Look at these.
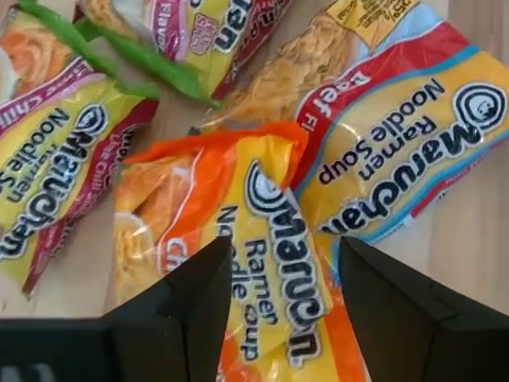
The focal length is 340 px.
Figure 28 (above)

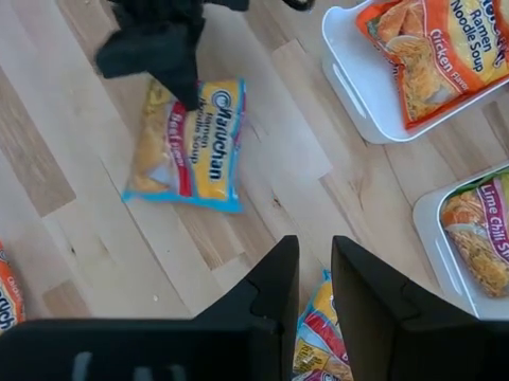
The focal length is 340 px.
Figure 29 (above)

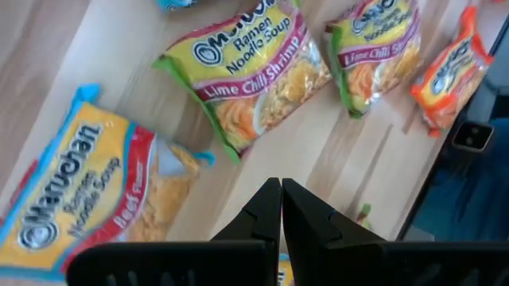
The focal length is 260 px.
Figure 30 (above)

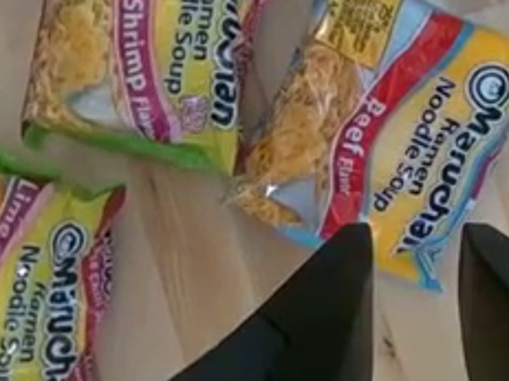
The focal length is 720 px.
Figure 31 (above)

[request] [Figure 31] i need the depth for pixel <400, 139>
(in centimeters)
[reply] Around 30.2 cm
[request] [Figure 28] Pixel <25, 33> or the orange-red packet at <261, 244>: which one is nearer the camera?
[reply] The orange-red packet at <261, 244>
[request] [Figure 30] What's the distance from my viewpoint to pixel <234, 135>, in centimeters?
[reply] Around 22.2 cm
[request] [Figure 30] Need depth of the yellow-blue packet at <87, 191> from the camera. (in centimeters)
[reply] Around 18.2 cm
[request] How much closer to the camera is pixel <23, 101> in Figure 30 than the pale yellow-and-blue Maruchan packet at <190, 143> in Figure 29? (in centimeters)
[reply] 17.9 cm
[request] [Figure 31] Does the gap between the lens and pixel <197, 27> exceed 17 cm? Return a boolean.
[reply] True
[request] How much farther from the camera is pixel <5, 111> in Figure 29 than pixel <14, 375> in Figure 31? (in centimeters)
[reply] 6.4 cm
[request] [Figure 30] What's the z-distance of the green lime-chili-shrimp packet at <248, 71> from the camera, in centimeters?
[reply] Around 19.7 cm
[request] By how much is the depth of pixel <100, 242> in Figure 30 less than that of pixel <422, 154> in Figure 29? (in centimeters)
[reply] 18.4 cm
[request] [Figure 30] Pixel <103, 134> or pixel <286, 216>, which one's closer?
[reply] Pixel <286, 216>
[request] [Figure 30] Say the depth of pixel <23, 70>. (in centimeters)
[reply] Around 17.9 cm
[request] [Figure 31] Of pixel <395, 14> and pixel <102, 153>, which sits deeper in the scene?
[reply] Pixel <102, 153>
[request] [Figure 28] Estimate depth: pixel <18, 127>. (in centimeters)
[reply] Around 18.1 cm
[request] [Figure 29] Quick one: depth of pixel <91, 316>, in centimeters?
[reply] Around 39.1 cm
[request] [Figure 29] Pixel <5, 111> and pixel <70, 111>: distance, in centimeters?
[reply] Around 7.2 cm
